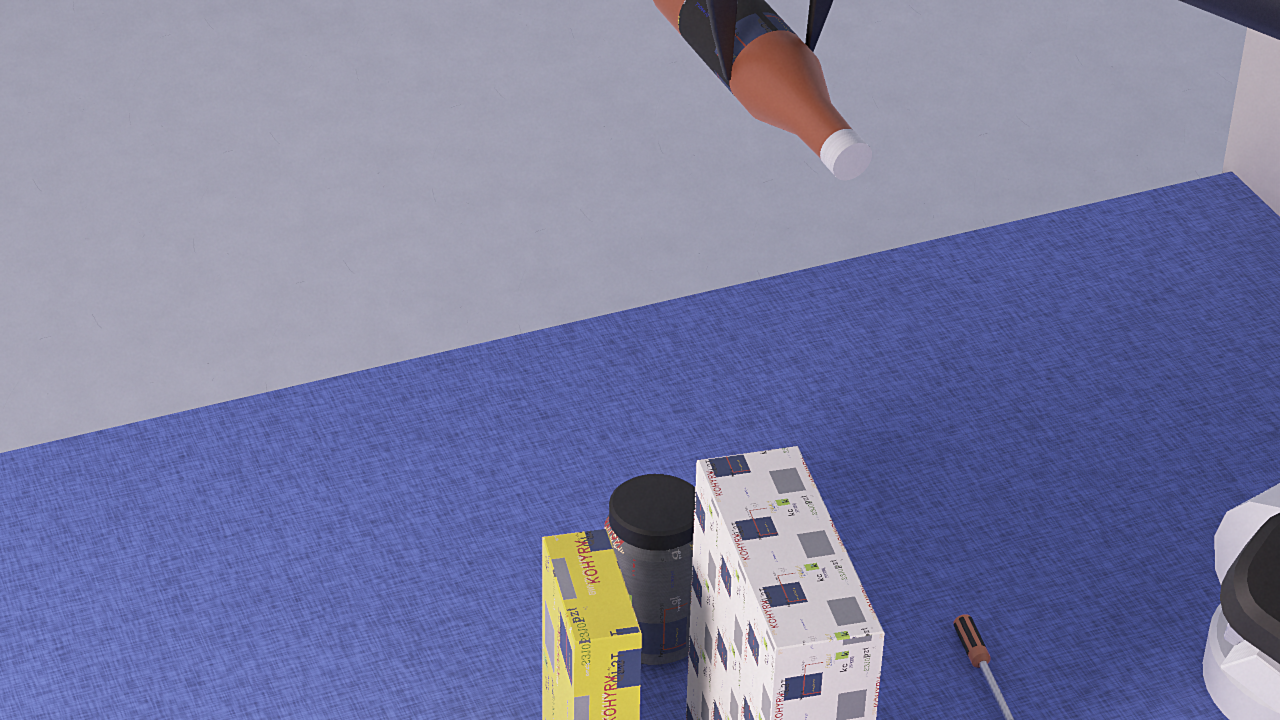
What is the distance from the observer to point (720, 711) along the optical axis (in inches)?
61.42

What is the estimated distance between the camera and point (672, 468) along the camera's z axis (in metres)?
1.853

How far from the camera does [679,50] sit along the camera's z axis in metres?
3.929

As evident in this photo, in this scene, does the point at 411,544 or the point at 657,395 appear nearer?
the point at 411,544

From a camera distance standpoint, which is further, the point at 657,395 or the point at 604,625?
the point at 657,395

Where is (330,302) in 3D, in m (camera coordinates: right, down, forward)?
(-0.379, -0.070, 3.433)

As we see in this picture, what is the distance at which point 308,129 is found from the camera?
374.5cm

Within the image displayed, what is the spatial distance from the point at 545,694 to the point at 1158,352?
58.0cm

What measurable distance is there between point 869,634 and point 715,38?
0.590m

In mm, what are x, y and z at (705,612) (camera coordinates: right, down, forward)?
(37, 141, 1564)

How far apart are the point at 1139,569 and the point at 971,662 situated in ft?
0.492

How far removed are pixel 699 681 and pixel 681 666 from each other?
0.323 ft

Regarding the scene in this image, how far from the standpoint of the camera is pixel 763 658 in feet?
4.738

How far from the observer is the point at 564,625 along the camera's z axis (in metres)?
1.516

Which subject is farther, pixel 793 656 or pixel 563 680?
pixel 563 680

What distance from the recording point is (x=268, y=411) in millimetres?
1893

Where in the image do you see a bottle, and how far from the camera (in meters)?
[775, 79], 1.892 meters

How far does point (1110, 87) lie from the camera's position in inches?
152.50
